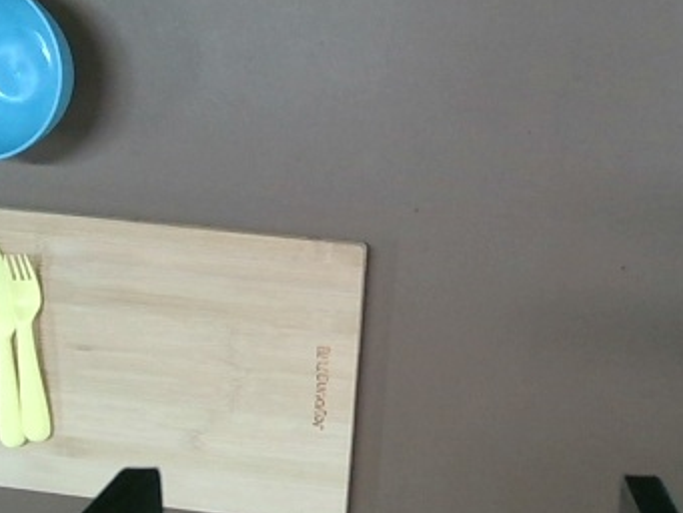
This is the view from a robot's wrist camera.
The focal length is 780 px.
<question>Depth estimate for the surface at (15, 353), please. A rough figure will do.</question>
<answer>Estimated at 66 cm.</answer>
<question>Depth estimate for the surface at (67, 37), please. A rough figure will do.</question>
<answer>Estimated at 62 cm.</answer>
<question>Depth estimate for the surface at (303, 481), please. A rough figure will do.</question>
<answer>Estimated at 65 cm.</answer>
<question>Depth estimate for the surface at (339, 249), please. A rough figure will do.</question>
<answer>Estimated at 60 cm.</answer>
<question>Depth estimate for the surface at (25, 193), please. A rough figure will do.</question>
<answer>Estimated at 65 cm.</answer>
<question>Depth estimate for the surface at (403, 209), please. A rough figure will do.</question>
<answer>Estimated at 60 cm.</answer>
